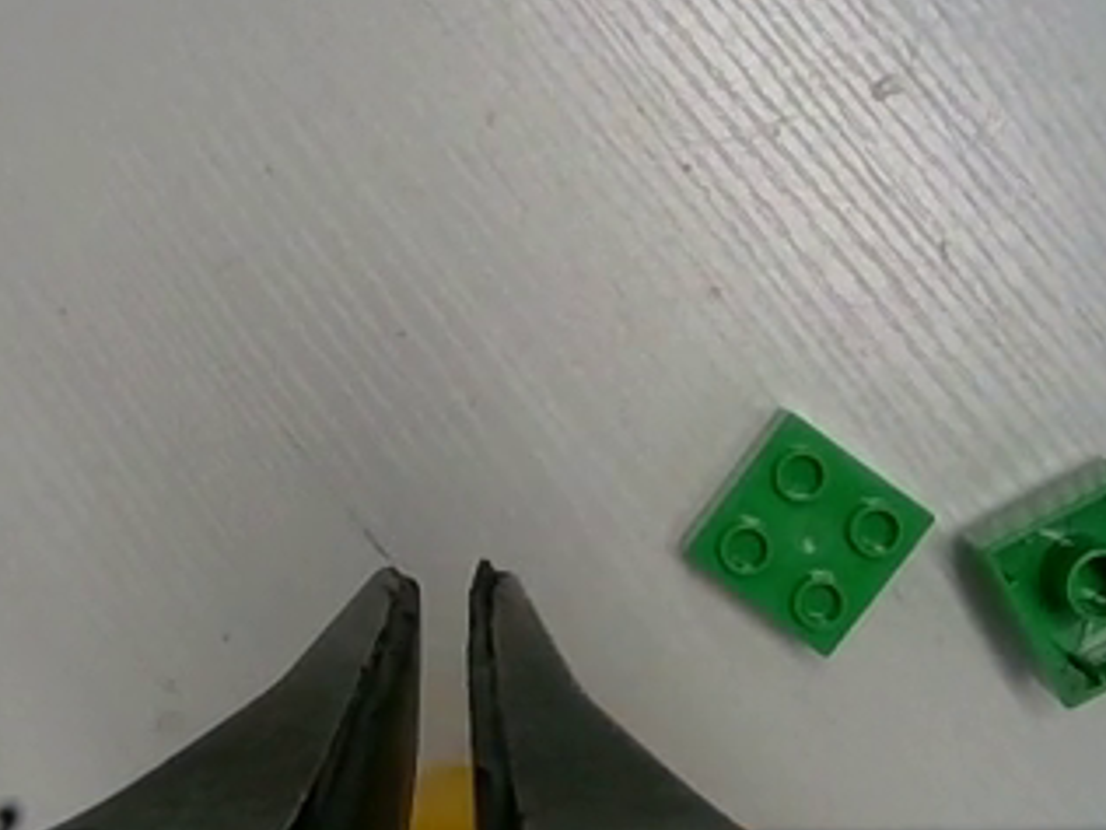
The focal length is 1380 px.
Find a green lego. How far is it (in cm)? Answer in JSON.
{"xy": [806, 534], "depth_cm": 24.0}
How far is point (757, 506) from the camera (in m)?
0.242
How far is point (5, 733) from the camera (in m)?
0.281
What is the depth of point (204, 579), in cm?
27.3
